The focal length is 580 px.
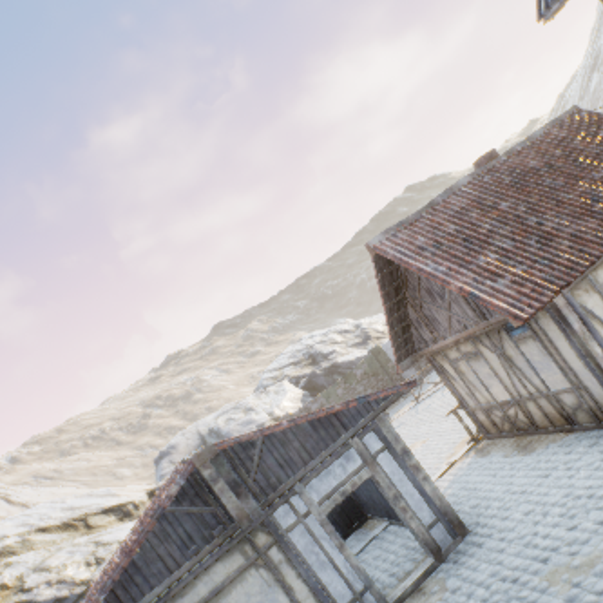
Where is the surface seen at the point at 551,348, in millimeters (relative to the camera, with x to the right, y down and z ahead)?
(5091, 974, 11198)

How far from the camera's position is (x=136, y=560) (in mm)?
9814

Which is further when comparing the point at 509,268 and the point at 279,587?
the point at 509,268

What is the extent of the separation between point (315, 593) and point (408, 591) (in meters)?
1.78

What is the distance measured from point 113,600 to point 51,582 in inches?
484

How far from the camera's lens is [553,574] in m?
8.03

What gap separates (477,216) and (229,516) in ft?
27.1

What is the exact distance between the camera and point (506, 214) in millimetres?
12682

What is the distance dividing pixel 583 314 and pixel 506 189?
4185mm

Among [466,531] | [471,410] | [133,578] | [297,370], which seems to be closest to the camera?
[133,578]

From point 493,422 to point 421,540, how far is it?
4.92 metres

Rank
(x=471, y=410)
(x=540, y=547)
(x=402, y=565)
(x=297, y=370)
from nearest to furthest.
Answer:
(x=540, y=547) → (x=402, y=565) → (x=471, y=410) → (x=297, y=370)

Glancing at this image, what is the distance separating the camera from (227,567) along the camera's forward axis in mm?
10069

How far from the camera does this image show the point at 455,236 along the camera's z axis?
1254cm

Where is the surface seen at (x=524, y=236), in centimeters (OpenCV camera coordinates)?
(474, -135, 1184)

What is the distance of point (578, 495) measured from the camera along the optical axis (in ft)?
31.3

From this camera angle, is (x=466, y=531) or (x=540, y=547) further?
(x=466, y=531)

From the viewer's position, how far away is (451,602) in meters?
9.29

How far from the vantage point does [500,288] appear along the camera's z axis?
35.3 feet

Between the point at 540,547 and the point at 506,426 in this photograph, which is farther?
the point at 506,426

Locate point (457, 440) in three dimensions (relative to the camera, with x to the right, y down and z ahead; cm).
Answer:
(489, 436, 1733)

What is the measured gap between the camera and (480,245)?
1201 centimetres

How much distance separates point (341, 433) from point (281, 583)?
9.34 ft
